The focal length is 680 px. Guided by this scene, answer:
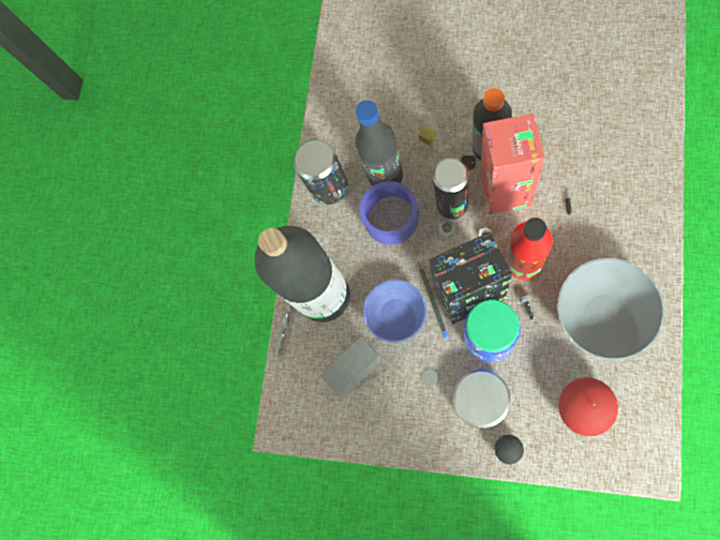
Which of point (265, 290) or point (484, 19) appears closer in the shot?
point (484, 19)

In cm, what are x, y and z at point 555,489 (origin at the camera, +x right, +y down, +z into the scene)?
(45.1, 50.5, 154.7)

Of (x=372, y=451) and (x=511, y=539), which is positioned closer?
(x=372, y=451)

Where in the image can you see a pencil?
(433, 301)

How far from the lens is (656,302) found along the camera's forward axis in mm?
988

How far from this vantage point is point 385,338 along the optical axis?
105.2 cm

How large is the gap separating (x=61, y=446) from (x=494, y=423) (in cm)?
122.8

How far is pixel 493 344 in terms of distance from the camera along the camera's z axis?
936 millimetres

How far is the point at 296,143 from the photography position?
186.0 centimetres

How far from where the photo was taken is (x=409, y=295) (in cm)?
107.4

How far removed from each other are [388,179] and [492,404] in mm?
385

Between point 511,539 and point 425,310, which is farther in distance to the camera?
point 511,539

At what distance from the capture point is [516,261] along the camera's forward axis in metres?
0.983

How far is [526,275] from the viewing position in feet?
3.400

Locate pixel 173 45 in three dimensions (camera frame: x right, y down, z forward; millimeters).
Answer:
(-535, -645, 1994)

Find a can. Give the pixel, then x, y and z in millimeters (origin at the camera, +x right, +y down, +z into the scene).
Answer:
(451, 188), at (133, -118, 980)

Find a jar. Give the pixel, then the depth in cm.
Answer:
[491, 330], 94.1 cm

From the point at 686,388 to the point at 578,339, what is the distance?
0.721 meters

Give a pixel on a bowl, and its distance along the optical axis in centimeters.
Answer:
(394, 311), 108.0 centimeters

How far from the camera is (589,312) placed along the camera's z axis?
1034 millimetres

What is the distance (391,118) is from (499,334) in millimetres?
442
